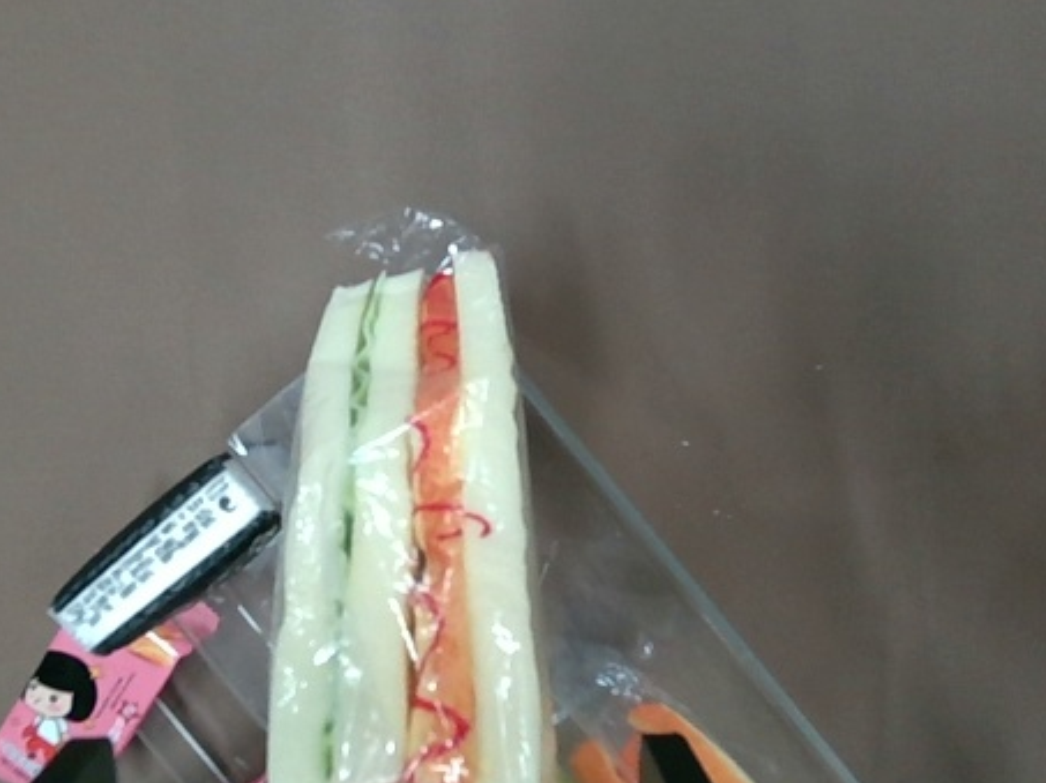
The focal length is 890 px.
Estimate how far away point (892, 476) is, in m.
0.382
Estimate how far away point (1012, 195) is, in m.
0.364
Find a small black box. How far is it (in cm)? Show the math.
Pixel: (167, 553)
Edges: (72, 635), (261, 483)
Size in pixels = √((261 - 72)² + (635 - 483)²) = 243 px
True size ≈ 7.7 cm
Distance = focal length × true size / size in pixels = 890 × 7.7 / 243 = 28.2 cm
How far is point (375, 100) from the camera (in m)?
0.387
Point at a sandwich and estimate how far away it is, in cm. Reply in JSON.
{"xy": [409, 576], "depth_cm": 17.7}
